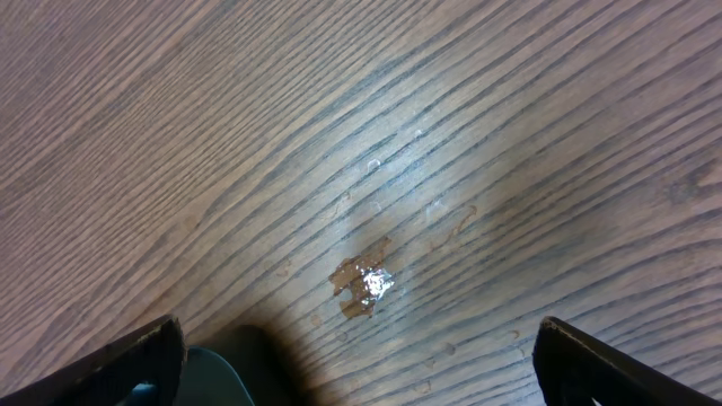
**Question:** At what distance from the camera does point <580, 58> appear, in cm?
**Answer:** 15.9 centimetres, roughly.

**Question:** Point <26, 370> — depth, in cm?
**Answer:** It's roughly 25.9 centimetres from the lens.

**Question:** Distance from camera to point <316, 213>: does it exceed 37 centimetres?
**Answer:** No.

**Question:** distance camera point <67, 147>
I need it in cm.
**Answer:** 23.5 centimetres, roughly.

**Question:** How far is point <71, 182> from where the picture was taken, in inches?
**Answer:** It's about 9.3 inches away.

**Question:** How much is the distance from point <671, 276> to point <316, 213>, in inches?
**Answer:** Straight line: 6.5 inches.

